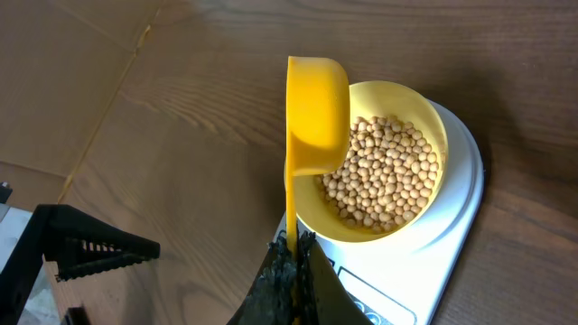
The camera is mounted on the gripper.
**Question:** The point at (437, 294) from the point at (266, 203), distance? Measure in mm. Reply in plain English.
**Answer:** The point at (437, 294) and the point at (266, 203) are 199 mm apart.

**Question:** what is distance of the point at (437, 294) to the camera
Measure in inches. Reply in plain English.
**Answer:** The range from the camera to the point at (437, 294) is 8.0 in.

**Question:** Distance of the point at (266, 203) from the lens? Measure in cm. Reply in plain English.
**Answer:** Seen from the camera, the point at (266, 203) lies at a depth of 34.9 cm.

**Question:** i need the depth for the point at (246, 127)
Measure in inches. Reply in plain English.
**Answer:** From the lens, the point at (246, 127) is about 16.4 in away.

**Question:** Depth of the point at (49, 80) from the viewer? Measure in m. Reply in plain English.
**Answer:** Measured from the camera, the point at (49, 80) is 0.679 m away.

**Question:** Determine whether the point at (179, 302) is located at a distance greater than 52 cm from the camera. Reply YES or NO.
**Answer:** NO

